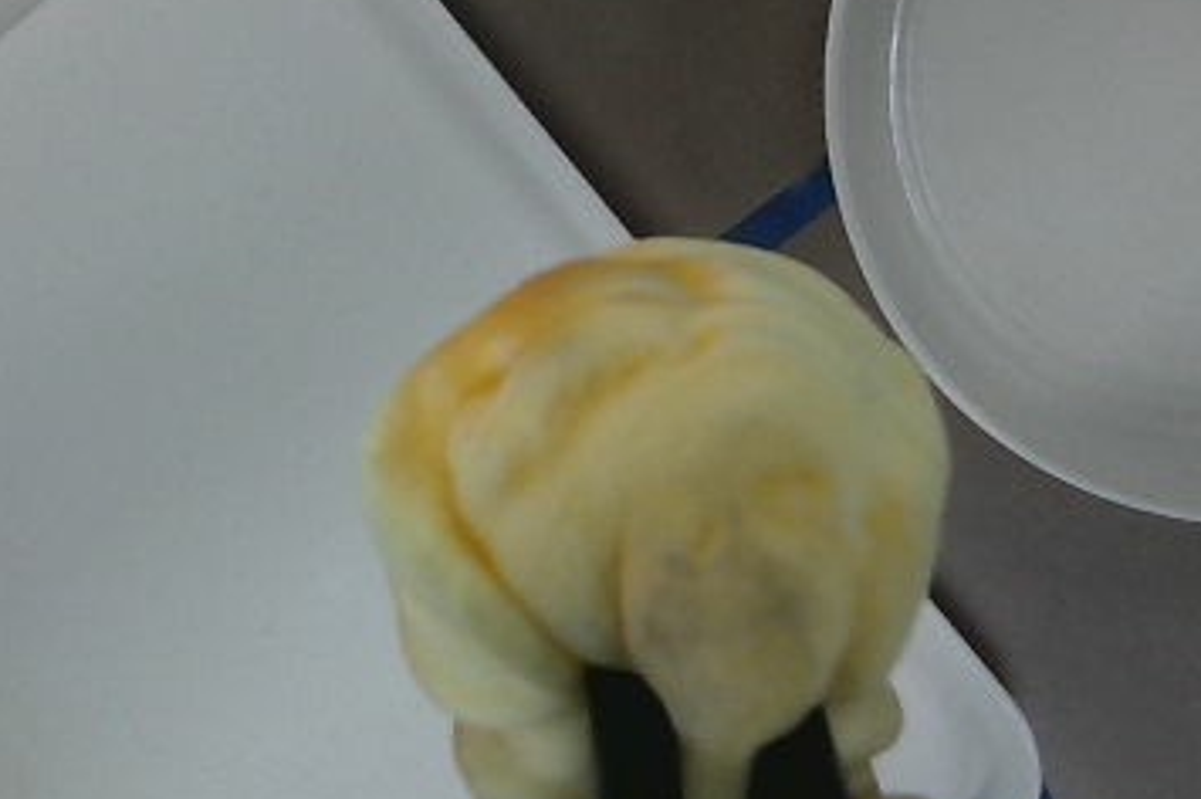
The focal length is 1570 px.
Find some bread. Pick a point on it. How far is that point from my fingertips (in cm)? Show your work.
Where the fingertips would meet: at (701, 760), depth ~ 16.0 cm
Bread: at (664, 465), depth ~ 15.4 cm
Forward = object depth - fingertip depth = 15.4 - 16.0 = -0.6 cm
Right of the fingertips ~ -0.4 cm
Down from the fingertips ~ -3.1 cm
Straight-line distance = sqrt(forward**2 + right**2 + down**2) = sqrt((-0.6)**2 + (-0.4)**2 + (-3.1)**2) = 3.2 cm
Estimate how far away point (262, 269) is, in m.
0.35
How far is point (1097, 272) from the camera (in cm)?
35.3
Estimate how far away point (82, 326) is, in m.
0.36
